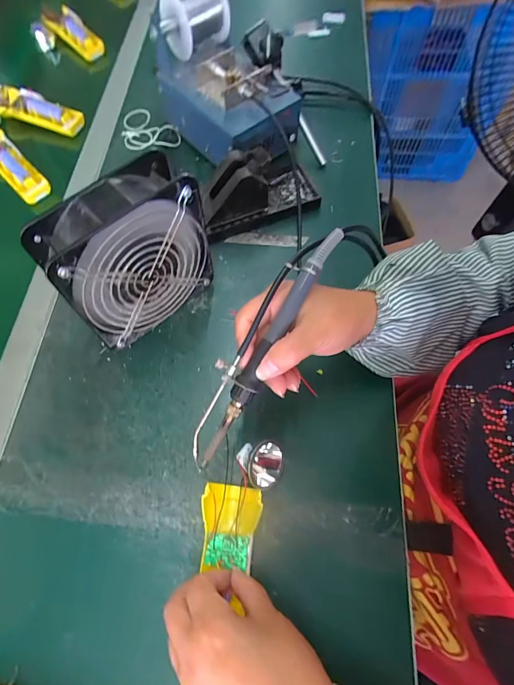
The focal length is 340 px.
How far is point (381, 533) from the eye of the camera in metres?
0.298

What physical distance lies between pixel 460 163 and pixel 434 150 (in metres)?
0.123

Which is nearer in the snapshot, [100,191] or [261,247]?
[100,191]

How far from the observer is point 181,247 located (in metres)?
0.334

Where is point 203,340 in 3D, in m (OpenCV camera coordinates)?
(-0.064, 0.000, 0.383)

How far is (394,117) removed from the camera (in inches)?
53.39

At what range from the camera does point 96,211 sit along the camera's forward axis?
0.269 meters

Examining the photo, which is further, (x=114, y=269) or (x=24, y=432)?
(x=24, y=432)

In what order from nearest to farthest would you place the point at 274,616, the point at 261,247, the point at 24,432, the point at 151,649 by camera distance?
the point at 274,616 < the point at 151,649 < the point at 24,432 < the point at 261,247

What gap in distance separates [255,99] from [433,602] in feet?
1.898

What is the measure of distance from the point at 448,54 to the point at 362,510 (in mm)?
1461

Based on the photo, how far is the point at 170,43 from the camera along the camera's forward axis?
48.8 cm

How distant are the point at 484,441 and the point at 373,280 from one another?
0.486 ft

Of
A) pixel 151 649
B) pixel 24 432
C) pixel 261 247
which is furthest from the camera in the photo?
pixel 261 247

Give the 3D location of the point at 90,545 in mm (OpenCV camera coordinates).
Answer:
(-155, 188, 287)

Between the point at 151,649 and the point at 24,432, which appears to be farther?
the point at 24,432

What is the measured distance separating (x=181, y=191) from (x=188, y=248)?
0.058 metres

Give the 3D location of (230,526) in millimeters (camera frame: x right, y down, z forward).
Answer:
(-26, 166, 293)

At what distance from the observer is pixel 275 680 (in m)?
0.170

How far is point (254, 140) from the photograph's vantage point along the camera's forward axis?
457mm

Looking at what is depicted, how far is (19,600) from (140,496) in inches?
5.21

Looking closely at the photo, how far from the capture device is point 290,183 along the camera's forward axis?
0.486 meters

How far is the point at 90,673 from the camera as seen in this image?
0.244 metres
